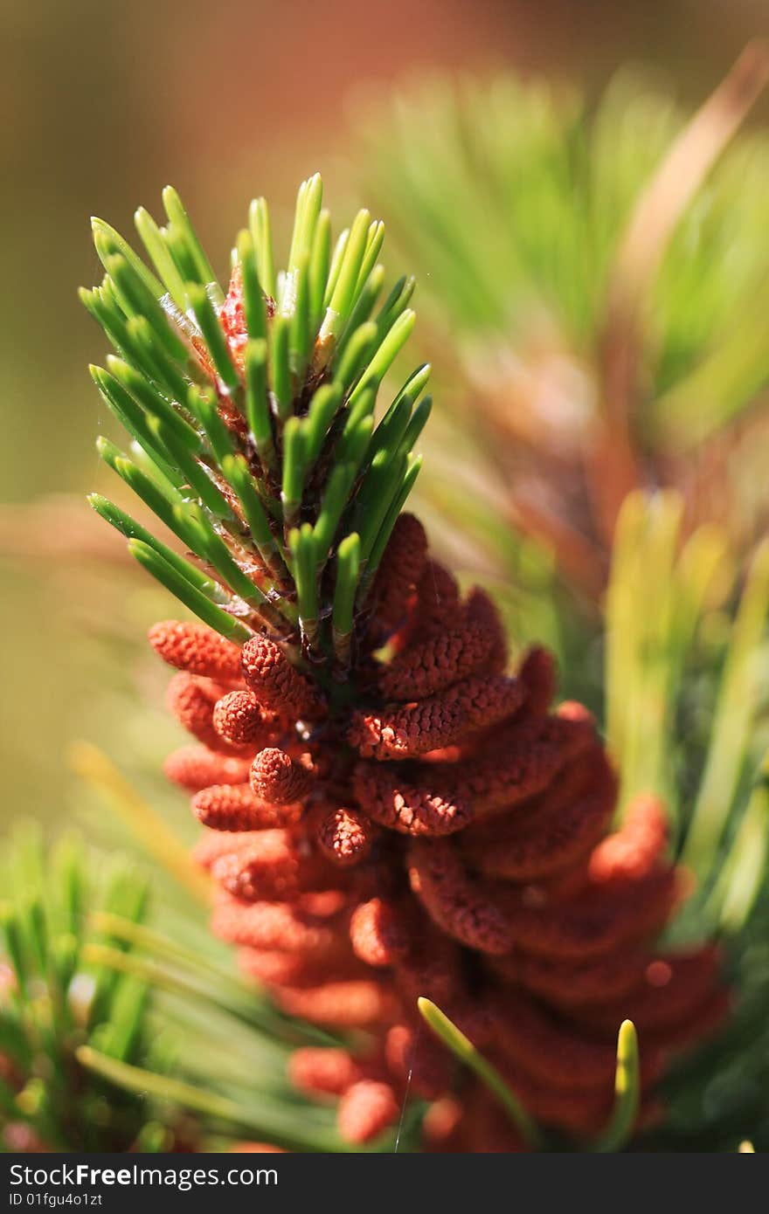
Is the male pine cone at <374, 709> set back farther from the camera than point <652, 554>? No.
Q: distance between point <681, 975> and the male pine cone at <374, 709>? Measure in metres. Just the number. 0.037
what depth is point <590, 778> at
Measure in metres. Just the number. 0.121
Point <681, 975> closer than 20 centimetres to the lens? Yes.
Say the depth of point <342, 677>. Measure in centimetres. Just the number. 11.1
